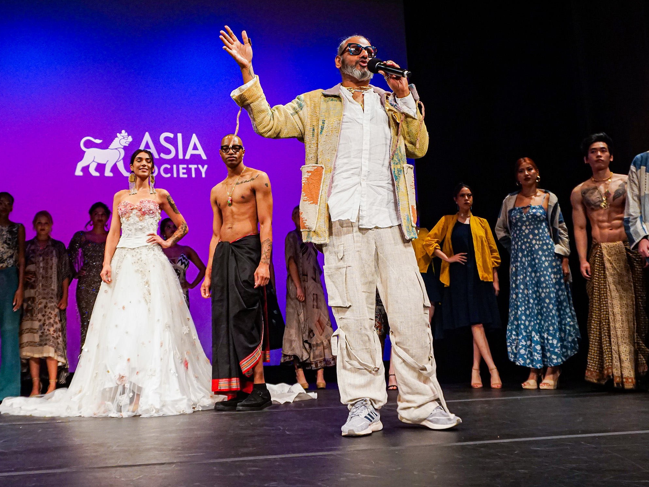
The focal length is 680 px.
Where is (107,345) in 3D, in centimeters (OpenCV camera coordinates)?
(-133, 62, 411)

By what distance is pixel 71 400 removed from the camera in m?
4.11

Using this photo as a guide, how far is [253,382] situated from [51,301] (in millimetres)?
2273

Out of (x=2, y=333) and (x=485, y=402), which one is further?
(x=2, y=333)

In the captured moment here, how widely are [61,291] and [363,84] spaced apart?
12.4 ft

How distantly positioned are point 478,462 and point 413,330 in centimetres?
79

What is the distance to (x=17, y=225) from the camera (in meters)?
5.30

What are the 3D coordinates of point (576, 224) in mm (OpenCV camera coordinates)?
(1760, -142, 4935)

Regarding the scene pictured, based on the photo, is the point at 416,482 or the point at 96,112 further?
the point at 96,112

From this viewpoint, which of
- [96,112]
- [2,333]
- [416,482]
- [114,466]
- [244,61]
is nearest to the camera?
[416,482]

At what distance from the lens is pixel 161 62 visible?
6.56m

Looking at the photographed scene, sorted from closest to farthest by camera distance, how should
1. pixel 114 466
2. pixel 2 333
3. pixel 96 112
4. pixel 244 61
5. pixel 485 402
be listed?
pixel 114 466
pixel 244 61
pixel 485 402
pixel 2 333
pixel 96 112

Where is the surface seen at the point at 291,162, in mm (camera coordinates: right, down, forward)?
(-335, -809, 6738)

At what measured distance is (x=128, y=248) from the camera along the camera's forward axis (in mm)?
4404

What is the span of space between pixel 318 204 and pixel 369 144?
344 millimetres

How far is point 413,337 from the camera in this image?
279 cm

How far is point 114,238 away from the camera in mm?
4531

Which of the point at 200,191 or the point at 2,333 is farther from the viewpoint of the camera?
the point at 200,191

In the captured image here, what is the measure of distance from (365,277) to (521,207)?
2775 millimetres

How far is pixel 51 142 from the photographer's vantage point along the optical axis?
621 centimetres

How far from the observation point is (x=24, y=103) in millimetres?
6177

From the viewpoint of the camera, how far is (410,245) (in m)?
2.89

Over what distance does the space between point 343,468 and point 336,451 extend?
31 cm
